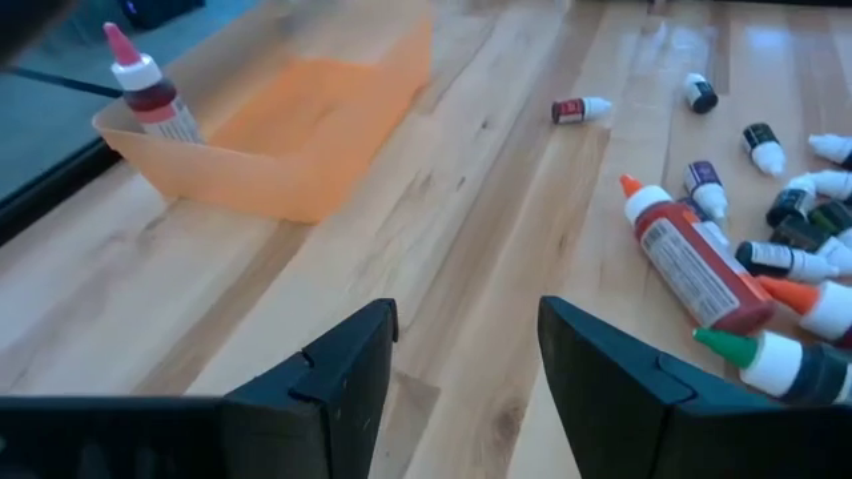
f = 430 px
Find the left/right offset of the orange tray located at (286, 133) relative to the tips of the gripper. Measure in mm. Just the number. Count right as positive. -142
